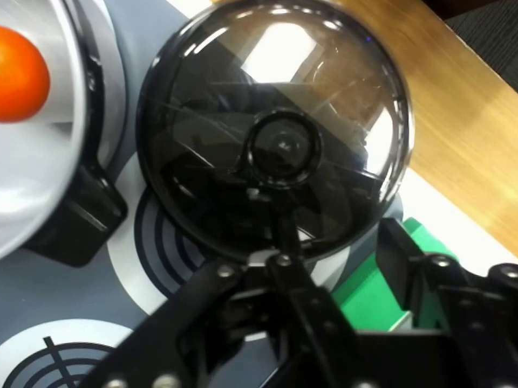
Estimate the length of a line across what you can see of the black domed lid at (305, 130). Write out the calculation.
Real size: about 11.8 cm
Edge pixels: (137, 130), (411, 130)
Size in pixels = 411 - 137 = 274 px
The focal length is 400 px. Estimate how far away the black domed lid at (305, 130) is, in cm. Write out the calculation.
Distance = focal length * real size / size in pixels = 400 * 11.8 / 274 = 17.2 cm
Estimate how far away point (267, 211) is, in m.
0.177
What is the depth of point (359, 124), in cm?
17.4
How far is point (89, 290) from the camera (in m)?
0.197
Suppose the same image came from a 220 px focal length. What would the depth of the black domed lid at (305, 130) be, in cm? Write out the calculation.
Distance = focal length * real size / size in pixels = 220 * 11.8 / 274 = 9.5 cm
